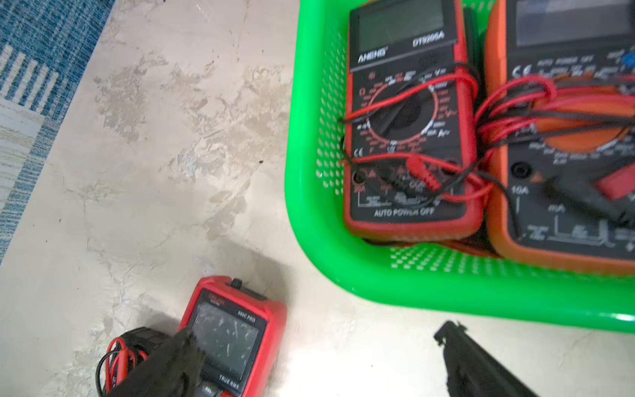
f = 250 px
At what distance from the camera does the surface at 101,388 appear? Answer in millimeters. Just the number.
239
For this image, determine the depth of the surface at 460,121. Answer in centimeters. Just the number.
16.2
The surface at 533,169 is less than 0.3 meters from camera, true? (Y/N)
Y
